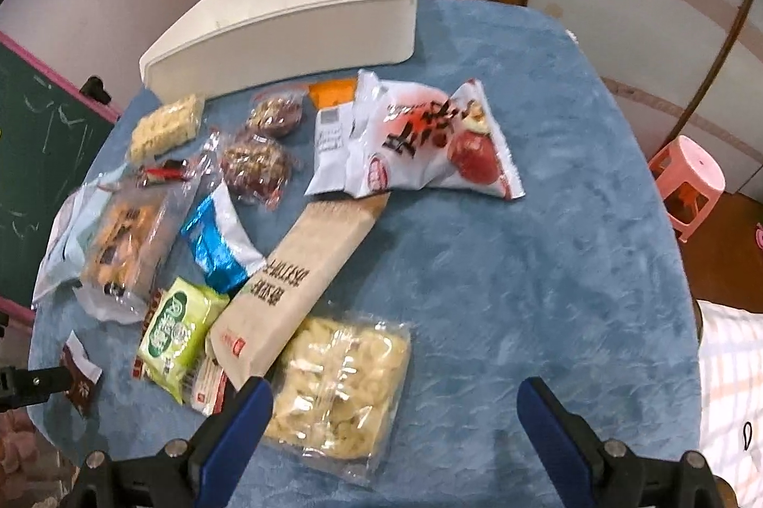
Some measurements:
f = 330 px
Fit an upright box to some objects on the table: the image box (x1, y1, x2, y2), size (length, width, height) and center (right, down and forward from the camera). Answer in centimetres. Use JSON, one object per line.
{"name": "brown white snack packet", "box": [209, 194, 388, 390], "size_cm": [12.5, 5.0, 3.6], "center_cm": [-4.9, 1.4, 17.7]}
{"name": "white red snack bag", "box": [306, 71, 524, 200], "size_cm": [13.8, 9.0, 5.1], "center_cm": [2.0, -8.0, 20.7]}

